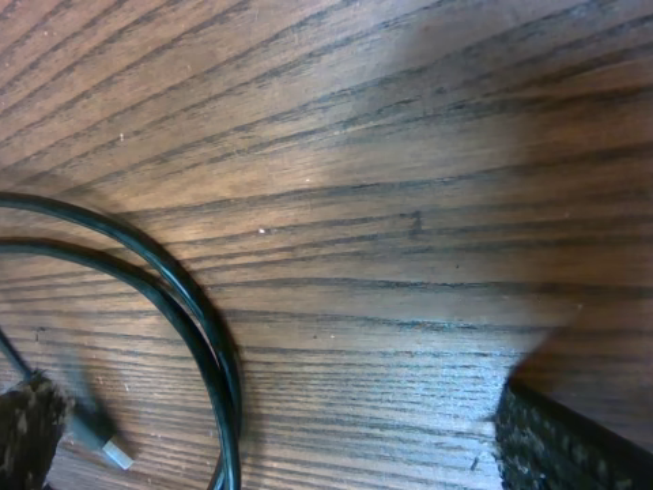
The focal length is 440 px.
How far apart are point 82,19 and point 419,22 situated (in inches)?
3.29

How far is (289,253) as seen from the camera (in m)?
0.107

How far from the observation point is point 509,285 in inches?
3.61

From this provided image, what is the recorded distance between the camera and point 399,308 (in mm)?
102

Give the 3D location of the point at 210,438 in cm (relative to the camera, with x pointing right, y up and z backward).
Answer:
(-3.8, -6.3, -14.1)

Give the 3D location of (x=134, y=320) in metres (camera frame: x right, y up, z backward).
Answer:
(-0.061, -0.024, -0.136)

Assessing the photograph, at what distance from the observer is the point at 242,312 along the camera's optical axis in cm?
11.9

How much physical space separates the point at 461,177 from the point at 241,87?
5.1 cm

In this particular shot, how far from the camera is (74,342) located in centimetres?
15.1

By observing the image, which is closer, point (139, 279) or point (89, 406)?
point (139, 279)

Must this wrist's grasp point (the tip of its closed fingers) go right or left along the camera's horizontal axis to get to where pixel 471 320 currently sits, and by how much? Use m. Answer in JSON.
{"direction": "right", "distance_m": 0.039}

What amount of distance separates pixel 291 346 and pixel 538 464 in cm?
5.9

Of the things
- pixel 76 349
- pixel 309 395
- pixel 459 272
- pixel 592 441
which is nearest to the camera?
pixel 592 441

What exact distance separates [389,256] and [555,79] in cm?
4.5

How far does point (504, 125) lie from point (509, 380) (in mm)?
54

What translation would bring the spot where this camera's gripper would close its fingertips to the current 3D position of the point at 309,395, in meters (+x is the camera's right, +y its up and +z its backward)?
(0.004, -0.006, -0.025)

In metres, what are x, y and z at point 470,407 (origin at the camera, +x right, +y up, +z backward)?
(0.033, -0.037, -0.104)

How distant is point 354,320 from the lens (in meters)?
0.107

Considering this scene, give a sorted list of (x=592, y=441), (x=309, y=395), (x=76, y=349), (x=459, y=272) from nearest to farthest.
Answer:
1. (x=592, y=441)
2. (x=459, y=272)
3. (x=309, y=395)
4. (x=76, y=349)

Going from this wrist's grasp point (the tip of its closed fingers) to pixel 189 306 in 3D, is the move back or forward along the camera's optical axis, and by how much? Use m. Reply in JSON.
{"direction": "forward", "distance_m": 0.027}

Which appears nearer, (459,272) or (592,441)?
(592,441)

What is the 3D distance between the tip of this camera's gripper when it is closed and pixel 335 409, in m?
0.028

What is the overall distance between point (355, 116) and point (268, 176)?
2.5 cm

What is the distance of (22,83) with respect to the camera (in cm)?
11.9

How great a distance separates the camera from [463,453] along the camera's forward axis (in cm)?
10.9

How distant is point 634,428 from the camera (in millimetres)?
93

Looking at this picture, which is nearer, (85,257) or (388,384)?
(388,384)
